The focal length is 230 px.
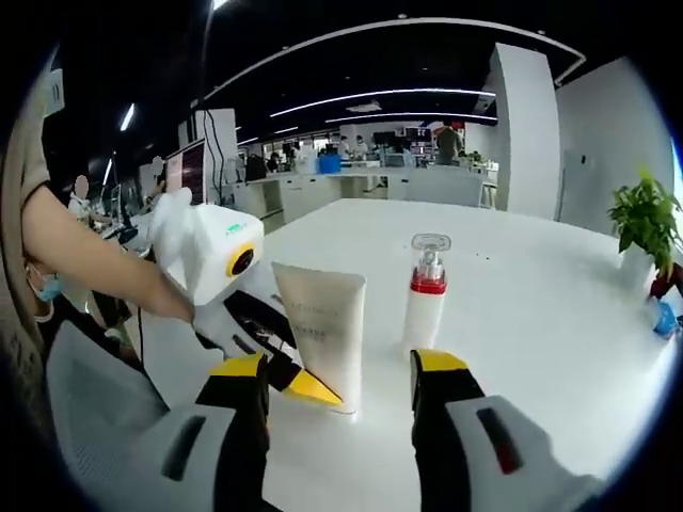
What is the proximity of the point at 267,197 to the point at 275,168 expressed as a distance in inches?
32.56

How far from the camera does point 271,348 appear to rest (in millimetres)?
160

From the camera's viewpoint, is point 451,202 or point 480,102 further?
point 480,102

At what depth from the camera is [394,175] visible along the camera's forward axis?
2.218 meters

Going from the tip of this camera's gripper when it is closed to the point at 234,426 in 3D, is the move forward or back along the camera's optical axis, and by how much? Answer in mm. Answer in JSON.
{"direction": "back", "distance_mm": 78}

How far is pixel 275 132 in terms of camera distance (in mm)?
5048

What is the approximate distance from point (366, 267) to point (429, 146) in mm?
4648

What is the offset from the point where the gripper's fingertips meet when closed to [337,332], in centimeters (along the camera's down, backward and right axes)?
(-1.0, -0.1, -1.3)

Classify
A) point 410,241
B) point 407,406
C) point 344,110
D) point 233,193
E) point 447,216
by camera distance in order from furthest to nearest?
point 344,110 → point 233,193 → point 447,216 → point 410,241 → point 407,406

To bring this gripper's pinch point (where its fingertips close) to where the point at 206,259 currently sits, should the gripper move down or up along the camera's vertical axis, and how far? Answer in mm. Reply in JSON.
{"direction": "up", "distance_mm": 53}

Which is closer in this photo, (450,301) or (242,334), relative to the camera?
(242,334)

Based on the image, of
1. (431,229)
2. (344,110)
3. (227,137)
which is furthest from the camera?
(344,110)

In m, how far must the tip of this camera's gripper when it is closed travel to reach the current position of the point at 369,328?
0.211

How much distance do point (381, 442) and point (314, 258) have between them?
45.5 cm

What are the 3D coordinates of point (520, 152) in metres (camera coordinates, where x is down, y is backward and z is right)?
(-1.112, -1.638, 1.937)

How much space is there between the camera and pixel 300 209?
118.62 inches

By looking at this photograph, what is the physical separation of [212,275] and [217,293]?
0.066 feet

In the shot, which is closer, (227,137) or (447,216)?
(447,216)

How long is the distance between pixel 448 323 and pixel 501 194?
2.748 meters

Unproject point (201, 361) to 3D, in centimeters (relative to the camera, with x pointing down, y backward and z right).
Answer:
(16.4, -27.1, -21.5)

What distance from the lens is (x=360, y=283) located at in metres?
0.115

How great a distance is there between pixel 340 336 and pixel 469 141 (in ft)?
19.123

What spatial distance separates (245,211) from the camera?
353.9cm

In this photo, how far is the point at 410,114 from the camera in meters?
4.499

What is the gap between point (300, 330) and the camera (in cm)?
13.8

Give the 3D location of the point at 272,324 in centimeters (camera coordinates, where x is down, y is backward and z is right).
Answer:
(6.2, -18.6, -6.0)

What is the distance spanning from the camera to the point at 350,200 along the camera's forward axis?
119.8cm
